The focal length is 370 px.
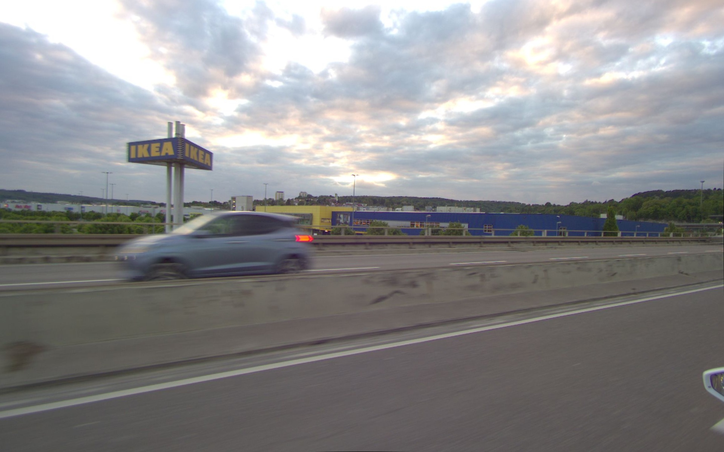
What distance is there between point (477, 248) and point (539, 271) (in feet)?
38.6

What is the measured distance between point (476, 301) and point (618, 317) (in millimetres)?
2419

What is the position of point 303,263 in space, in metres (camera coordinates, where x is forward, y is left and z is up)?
(8.08, 1.34, -0.73)

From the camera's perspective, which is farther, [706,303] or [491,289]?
[706,303]

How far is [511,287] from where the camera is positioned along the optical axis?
302 inches

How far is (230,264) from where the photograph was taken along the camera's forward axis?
7250mm

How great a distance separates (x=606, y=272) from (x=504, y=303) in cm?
469

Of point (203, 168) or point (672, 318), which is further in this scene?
point (203, 168)

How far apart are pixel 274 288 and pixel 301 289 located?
38 cm

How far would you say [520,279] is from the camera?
793cm

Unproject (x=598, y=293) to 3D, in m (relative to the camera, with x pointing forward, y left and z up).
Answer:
(8.36, -5.27, -1.40)

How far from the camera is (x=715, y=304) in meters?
7.83

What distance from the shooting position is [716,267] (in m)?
13.8

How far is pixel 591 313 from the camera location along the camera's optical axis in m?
6.74

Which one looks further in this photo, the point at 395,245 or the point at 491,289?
the point at 395,245

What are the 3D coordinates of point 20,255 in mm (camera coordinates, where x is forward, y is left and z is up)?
(10534, 9758, -745)

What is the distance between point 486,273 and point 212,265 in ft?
17.9

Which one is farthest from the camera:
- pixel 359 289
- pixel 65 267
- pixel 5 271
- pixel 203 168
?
pixel 203 168

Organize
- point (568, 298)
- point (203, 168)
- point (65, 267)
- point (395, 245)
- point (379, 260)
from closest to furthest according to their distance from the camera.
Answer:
point (568, 298) → point (65, 267) → point (379, 260) → point (395, 245) → point (203, 168)

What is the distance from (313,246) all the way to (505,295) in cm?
415

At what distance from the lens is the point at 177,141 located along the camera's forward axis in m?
55.0

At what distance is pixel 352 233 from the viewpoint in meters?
8.86

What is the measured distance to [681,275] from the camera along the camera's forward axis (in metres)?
11.7
